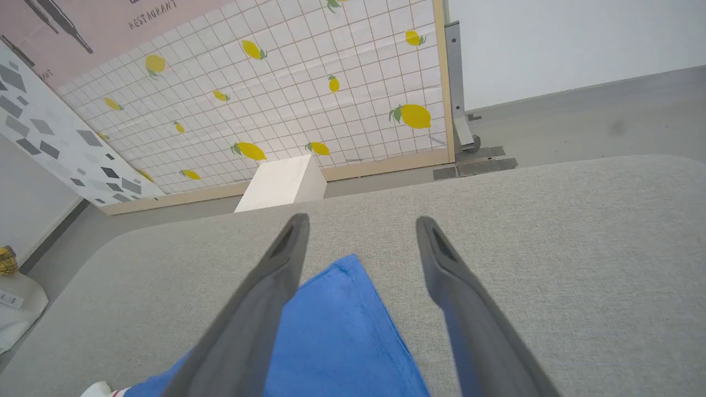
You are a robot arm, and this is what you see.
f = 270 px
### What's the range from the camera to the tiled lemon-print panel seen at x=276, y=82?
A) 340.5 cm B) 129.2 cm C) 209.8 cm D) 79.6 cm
D)

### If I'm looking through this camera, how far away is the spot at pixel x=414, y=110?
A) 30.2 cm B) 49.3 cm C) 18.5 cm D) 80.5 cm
D)

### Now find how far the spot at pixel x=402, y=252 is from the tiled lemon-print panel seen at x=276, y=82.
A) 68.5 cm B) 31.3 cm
A)

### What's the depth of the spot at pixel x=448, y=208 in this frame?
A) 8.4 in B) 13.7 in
B)

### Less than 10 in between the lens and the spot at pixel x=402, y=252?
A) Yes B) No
B)

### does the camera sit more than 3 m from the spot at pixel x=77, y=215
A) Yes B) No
B)

